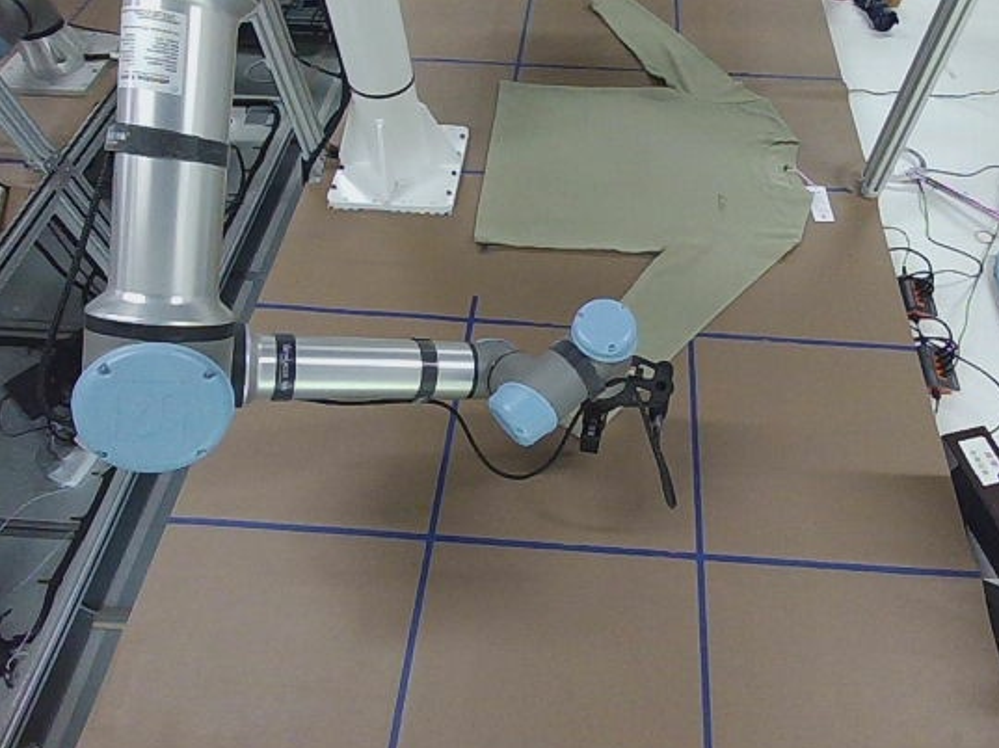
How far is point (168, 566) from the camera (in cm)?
99.7
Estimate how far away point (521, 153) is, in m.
1.515
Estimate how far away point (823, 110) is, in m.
1.623
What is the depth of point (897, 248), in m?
1.482
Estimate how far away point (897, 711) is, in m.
0.890
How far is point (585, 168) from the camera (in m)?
1.493
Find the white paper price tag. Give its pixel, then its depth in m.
(821, 207), 1.422 m
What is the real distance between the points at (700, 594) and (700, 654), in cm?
7.9
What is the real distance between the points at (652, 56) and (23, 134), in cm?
142.5
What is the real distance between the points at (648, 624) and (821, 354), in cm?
56.8
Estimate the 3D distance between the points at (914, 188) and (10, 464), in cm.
244.8
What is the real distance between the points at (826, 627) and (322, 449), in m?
0.798
